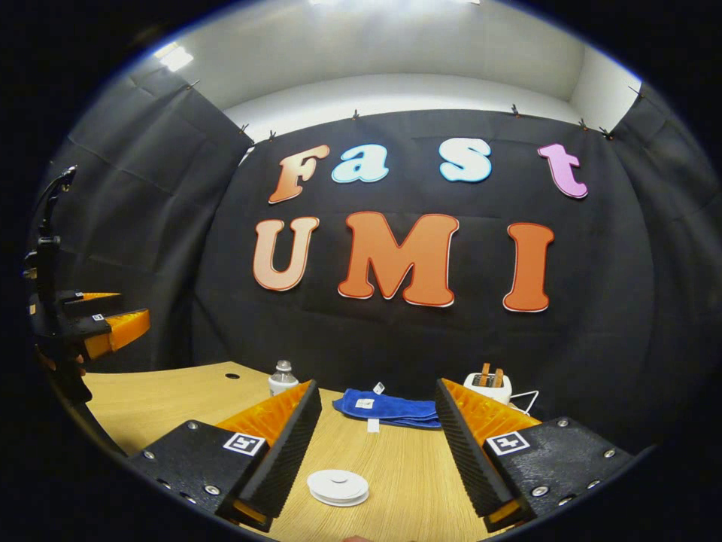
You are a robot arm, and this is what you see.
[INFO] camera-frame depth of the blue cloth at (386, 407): 57 cm
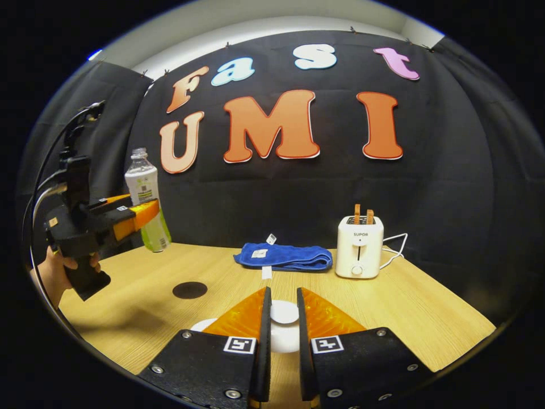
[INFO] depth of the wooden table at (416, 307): 21 cm
